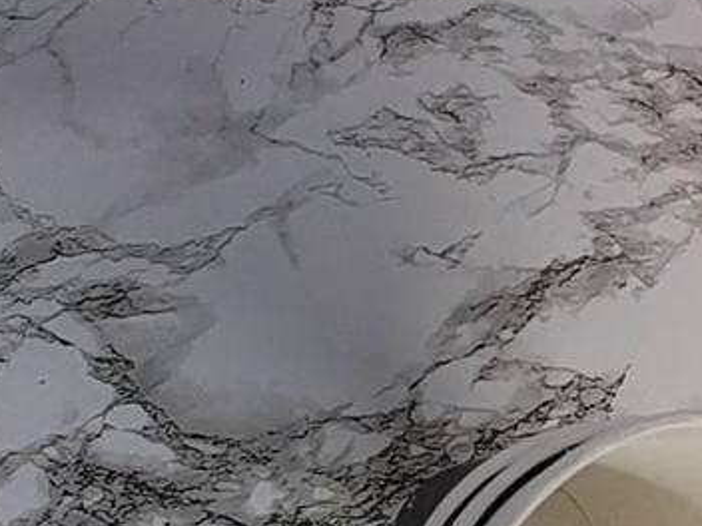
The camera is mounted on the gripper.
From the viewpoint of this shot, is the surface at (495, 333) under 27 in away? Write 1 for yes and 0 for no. 1
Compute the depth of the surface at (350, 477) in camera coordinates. approx. 10.1 in
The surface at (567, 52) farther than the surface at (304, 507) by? approx. 1.7 in
